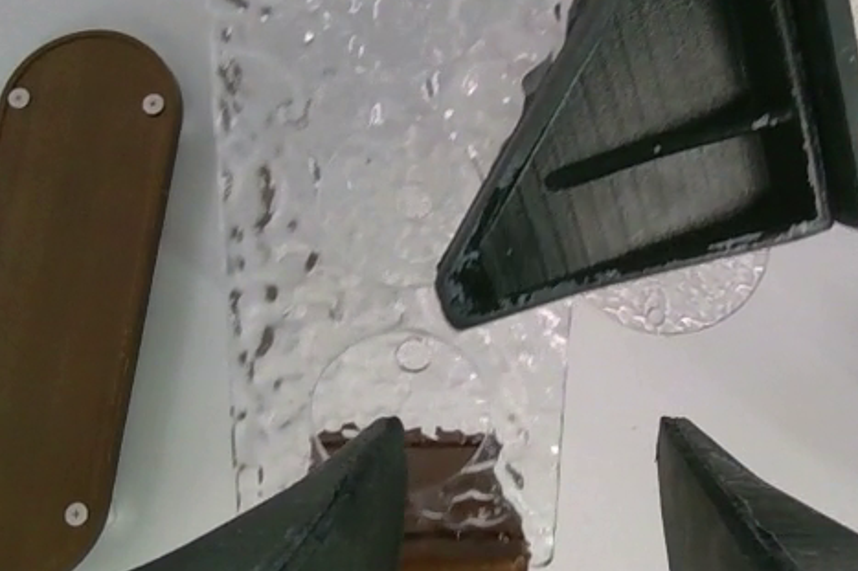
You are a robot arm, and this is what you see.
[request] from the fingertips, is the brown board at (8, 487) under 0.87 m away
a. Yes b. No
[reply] a. Yes
